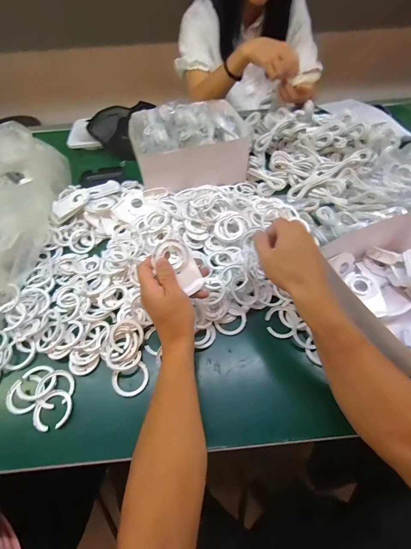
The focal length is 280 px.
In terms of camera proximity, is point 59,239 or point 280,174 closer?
point 59,239

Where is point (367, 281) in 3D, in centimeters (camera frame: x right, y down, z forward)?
(27.2, 1.2, 46.9)

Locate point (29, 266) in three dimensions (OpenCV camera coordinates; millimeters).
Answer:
(-326, -15, 517)

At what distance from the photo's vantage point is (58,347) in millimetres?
427

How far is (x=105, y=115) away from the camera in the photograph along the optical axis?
31.74 inches

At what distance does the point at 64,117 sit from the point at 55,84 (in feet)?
0.645

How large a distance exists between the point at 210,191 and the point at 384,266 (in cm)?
34.6

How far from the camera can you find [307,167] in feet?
2.076

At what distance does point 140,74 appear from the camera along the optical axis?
1440 mm

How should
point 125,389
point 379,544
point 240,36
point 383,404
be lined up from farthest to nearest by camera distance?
point 240,36, point 379,544, point 125,389, point 383,404

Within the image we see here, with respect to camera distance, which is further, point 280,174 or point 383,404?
point 280,174

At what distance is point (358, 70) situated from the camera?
153.7cm

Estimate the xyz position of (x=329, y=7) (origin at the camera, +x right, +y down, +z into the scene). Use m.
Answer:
(0.782, -1.676, 1.758)

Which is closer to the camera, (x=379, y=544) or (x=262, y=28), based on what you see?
(x=379, y=544)

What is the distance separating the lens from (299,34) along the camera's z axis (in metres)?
0.850

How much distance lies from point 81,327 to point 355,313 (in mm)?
409

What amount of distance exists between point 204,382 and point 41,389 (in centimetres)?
23.5

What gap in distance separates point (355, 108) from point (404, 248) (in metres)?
0.585

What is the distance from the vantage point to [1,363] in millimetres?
427

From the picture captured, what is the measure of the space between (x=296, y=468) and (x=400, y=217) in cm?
60.1

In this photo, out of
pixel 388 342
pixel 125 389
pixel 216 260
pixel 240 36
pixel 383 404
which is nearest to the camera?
pixel 383 404

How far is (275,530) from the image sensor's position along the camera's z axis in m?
0.602

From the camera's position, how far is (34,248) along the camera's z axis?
54.0 centimetres
